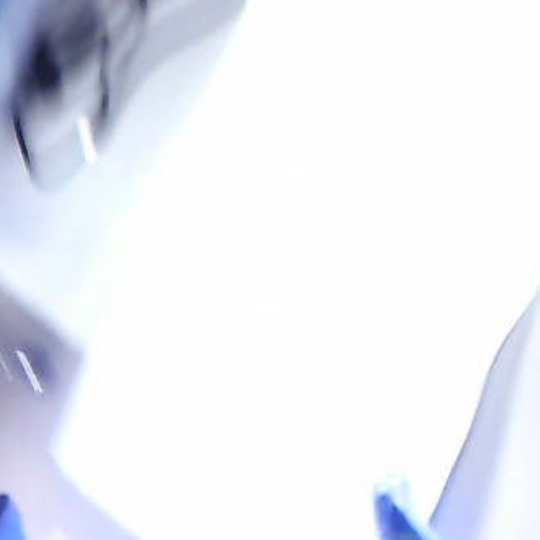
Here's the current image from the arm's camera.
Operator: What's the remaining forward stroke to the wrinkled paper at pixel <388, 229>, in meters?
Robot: 0.188 meters
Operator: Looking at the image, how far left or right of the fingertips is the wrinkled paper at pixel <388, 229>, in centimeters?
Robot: 5.4 centimeters to the right
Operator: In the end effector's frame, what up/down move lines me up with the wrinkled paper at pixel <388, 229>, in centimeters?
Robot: 7.9 centimeters down
